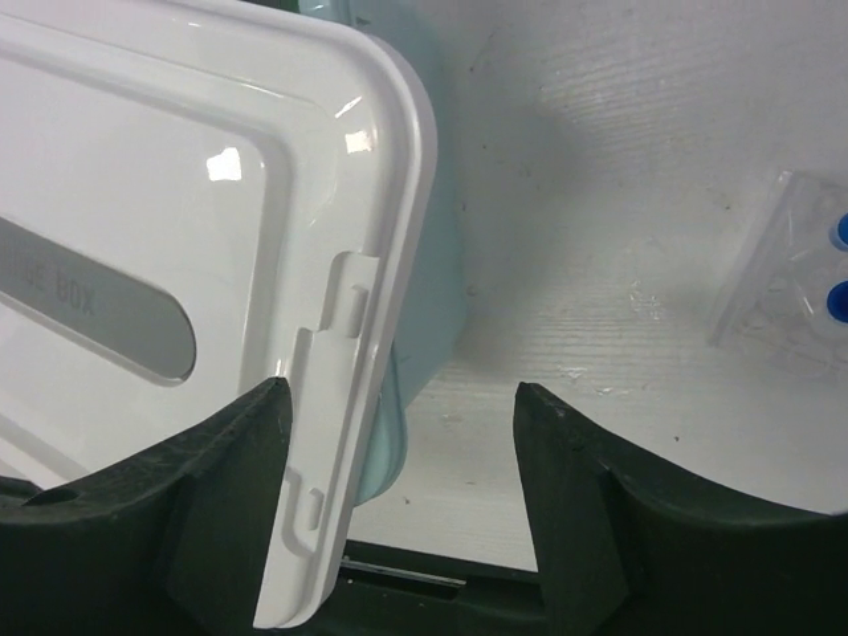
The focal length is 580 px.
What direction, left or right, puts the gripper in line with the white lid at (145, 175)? Left
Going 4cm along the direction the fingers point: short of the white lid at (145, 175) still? Yes
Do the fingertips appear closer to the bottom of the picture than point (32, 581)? No
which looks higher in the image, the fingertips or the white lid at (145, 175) The white lid at (145, 175)
